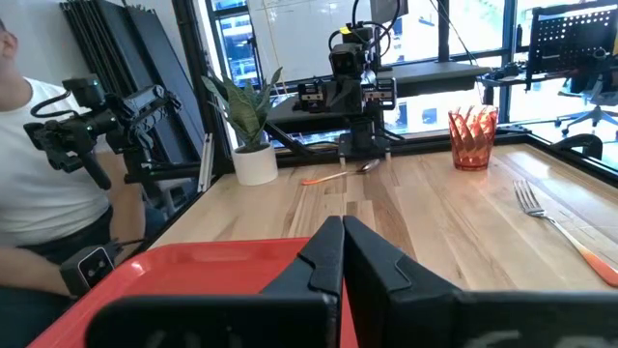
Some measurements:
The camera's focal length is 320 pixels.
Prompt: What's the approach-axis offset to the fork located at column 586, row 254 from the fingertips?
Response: 20.2 cm

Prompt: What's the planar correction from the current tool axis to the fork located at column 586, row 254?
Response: Right 29.4 cm; down 15.1 cm

